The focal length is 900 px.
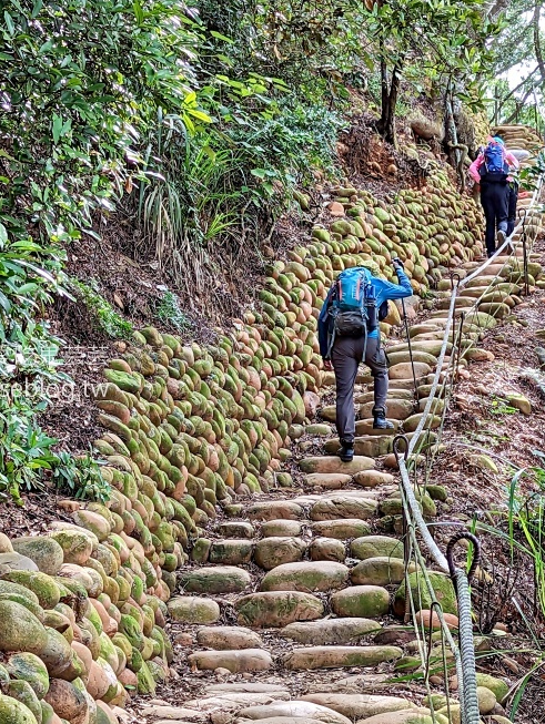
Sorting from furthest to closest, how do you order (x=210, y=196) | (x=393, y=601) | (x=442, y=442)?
(x=210, y=196)
(x=442, y=442)
(x=393, y=601)

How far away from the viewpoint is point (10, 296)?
3.46 m

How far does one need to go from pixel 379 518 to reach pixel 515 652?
178 centimetres

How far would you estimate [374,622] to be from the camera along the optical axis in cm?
474

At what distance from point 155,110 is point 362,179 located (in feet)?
24.6

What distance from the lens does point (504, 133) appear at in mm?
18896

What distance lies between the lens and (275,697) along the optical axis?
160 inches

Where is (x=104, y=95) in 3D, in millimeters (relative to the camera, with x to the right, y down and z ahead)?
(-720, -1142, 3987)

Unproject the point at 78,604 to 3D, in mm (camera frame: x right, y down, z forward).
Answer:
(-821, 1028, 3754)

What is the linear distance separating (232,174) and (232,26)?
1.43 metres

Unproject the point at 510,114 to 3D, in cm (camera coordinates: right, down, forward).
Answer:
(706, -732, 2708)

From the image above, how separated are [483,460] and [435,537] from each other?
1115mm

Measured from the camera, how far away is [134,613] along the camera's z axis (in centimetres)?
458

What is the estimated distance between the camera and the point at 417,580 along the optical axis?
440 centimetres

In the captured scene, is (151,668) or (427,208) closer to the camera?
(151,668)

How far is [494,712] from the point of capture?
3.75 m

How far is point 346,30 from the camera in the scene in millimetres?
6498

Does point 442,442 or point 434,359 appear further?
point 434,359

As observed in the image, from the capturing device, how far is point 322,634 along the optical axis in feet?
15.6

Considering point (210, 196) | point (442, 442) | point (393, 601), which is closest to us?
point (393, 601)

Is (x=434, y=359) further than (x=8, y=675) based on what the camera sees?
Yes

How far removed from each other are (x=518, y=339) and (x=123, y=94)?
590 cm

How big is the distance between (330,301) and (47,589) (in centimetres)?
410
